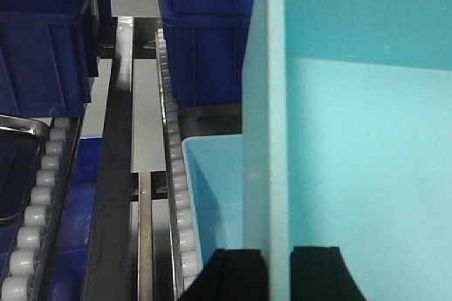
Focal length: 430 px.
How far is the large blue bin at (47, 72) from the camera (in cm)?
65.1
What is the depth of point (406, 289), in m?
0.192
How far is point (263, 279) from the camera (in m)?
0.096
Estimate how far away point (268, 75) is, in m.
0.128
